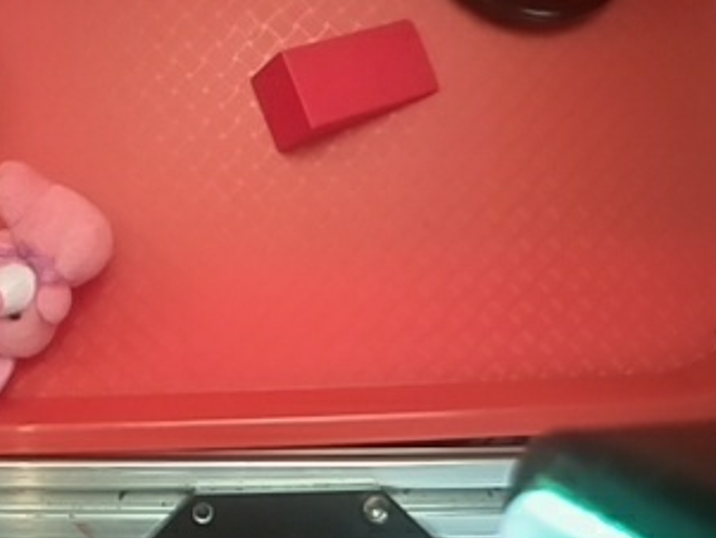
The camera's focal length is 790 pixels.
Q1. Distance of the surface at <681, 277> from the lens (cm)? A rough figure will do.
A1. 32

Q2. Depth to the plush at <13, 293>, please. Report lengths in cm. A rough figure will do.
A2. 24

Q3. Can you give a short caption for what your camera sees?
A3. A red block and a pink plush toy rest on a textured red tray beside a metal rail.

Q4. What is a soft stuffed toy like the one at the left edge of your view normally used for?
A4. It is normally used for playing with or cuddling.

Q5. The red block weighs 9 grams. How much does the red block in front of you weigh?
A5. The red block weighs 9 grams.

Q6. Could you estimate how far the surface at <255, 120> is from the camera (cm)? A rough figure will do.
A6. 30

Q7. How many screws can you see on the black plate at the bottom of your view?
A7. There are two screws visible on the black plate.

